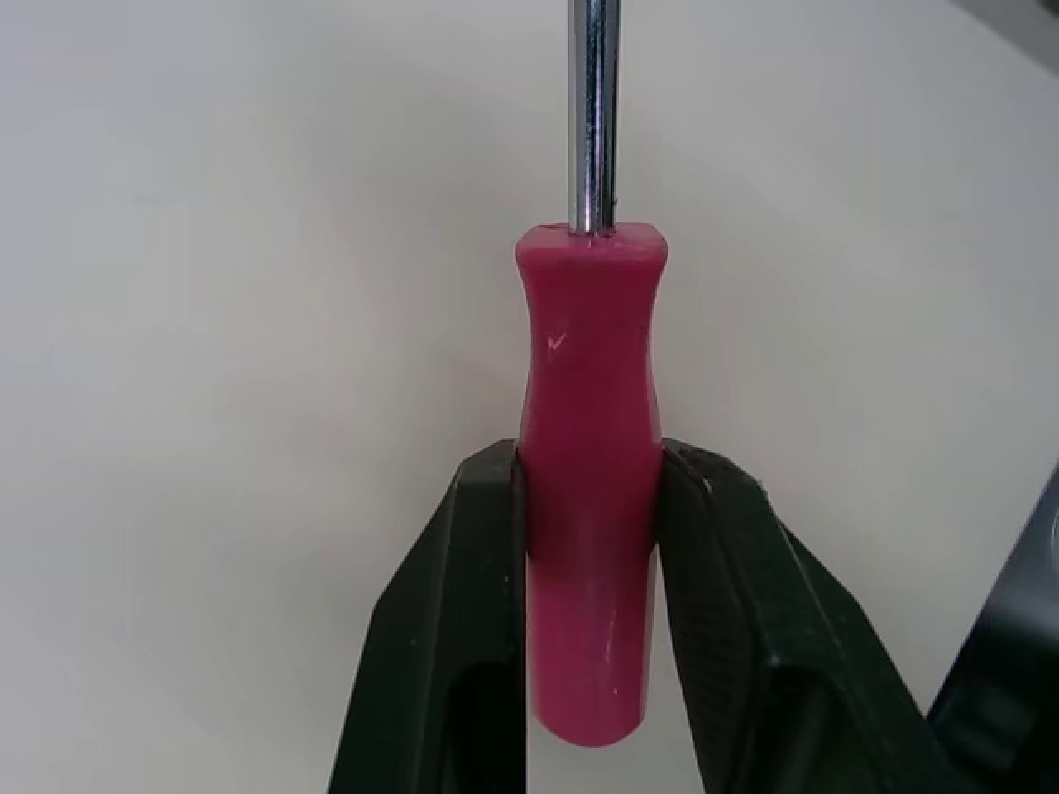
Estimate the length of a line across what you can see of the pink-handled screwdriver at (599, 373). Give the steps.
Real span ≈ 1.5 cm
Edges: (530, 373), (649, 373)
Span in pixels = 649 - 530 = 119 px
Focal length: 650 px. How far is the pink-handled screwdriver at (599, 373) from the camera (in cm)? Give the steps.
Depth = focal length · real span / span in pixels = 650 · 1.5 / 119 = 8.2 cm
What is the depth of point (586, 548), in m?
0.088
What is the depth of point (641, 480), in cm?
8.6
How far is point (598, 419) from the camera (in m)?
0.083
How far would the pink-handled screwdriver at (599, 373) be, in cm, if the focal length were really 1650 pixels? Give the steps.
Depth = focal length · real span / span in pixels = 1650 · 1.5 / 119 = 20.8 cm
